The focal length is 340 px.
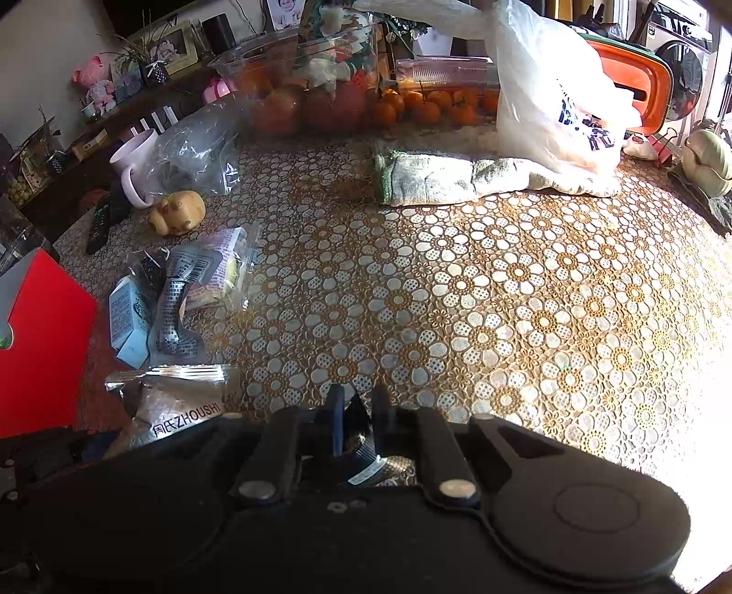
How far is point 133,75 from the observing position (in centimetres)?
119.9

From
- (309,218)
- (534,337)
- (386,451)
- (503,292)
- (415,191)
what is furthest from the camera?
(309,218)

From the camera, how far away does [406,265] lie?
270mm

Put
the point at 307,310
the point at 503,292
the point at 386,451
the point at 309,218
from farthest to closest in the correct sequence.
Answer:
1. the point at 309,218
2. the point at 307,310
3. the point at 503,292
4. the point at 386,451

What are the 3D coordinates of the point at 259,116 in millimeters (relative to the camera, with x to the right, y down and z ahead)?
(-139, -274, 405)

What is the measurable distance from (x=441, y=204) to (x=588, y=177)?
0.542ft

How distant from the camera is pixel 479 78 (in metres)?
0.37

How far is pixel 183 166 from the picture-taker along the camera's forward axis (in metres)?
0.35

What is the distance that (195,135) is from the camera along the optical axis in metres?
0.35

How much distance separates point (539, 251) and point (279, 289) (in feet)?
0.73

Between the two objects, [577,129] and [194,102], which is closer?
[577,129]

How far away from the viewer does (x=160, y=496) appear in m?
0.05

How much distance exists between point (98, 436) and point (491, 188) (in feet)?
1.20

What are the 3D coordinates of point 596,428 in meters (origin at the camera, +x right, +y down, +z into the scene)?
(0.154, 0.076, 0.173)

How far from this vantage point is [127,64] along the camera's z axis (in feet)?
3.71

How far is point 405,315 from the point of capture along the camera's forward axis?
0.24 metres

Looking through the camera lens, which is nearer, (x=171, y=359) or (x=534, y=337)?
(x=534, y=337)

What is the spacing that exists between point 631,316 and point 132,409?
35.1cm

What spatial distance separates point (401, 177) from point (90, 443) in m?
0.32

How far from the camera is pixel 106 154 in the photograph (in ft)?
4.26

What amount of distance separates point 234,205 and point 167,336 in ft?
0.61

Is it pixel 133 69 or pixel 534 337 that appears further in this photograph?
pixel 133 69

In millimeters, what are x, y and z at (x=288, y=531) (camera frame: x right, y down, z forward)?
(-11, 35, 46)
